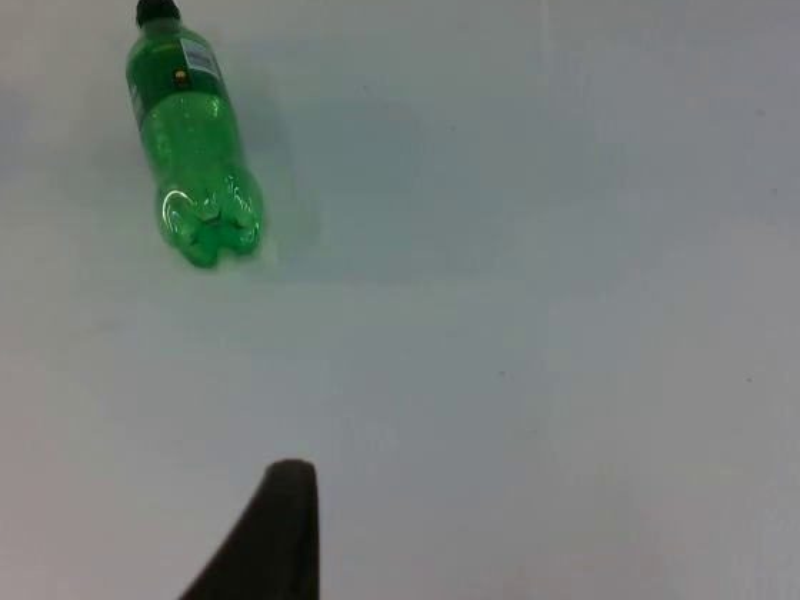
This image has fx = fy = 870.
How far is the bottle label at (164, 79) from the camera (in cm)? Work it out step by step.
True size ~ 5.6 cm
Endpoints: (130, 90), (216, 64)
Size in pixels = sqrt((216 - 130)**2 + (90 - 64)**2) = 90 px
Depth = focal length * true size / size in pixels = 870 * 5.6 / 90 = 54.1 cm
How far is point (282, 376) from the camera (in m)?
0.466
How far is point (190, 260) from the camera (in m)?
0.505
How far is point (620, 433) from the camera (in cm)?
43.7
